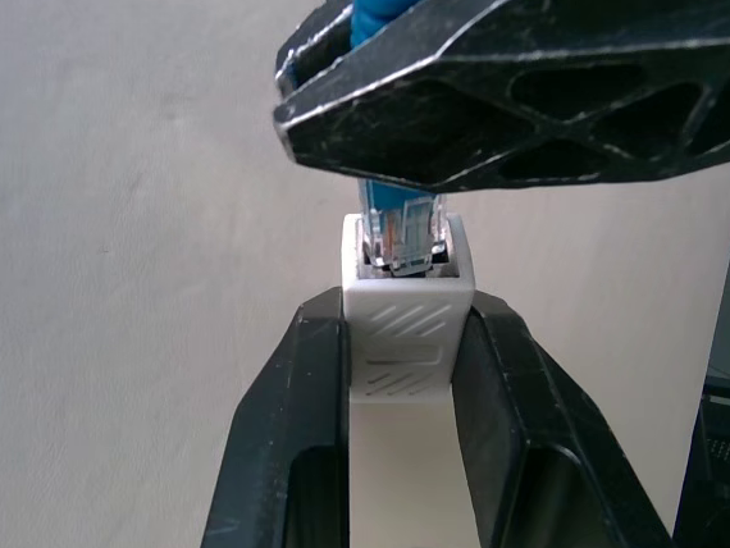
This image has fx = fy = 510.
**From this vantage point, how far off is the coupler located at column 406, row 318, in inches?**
3.3

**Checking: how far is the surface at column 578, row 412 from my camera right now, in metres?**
0.064

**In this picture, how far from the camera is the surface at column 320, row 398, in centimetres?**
6.5

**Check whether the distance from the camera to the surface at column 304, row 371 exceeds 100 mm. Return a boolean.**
False

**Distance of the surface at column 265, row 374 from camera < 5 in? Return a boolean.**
True

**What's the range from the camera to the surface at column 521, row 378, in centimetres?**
6.8

